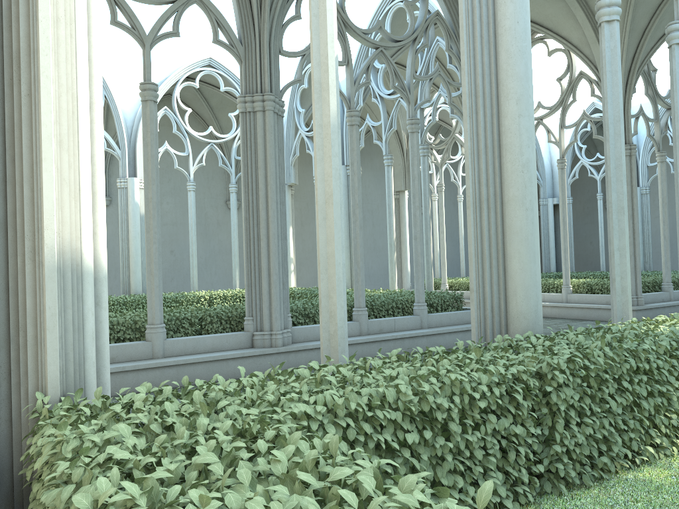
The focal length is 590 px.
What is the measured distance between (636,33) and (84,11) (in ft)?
43.6

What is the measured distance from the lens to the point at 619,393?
155 inches

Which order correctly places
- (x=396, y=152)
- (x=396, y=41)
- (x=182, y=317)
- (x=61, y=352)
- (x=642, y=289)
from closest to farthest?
(x=61, y=352)
(x=182, y=317)
(x=396, y=41)
(x=642, y=289)
(x=396, y=152)

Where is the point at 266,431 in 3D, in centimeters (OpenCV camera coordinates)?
(-26, 63, 209)

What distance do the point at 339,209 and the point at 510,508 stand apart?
2.08 meters

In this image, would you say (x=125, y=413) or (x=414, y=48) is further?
(x=414, y=48)

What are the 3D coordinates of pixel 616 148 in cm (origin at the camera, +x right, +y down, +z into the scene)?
(271, -104, 577)

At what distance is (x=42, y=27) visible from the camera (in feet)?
9.24

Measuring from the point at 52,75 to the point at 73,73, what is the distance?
0.20 metres

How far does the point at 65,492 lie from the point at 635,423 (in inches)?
142

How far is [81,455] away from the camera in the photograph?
196 centimetres

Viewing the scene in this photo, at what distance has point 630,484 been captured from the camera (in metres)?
3.66

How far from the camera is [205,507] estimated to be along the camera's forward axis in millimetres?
1426

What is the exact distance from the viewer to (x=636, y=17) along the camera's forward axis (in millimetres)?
12851

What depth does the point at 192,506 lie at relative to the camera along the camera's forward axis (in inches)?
62.2

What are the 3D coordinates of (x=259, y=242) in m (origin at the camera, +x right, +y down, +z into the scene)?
(-1.17, -0.18, 8.61)

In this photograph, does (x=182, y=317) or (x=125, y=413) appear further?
(x=182, y=317)

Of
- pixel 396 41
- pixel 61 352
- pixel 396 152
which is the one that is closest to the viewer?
pixel 61 352

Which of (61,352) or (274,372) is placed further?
(274,372)

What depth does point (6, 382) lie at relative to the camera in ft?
9.40

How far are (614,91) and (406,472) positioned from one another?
4.56 metres

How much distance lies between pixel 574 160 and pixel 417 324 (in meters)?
22.5

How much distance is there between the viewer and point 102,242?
3.21m
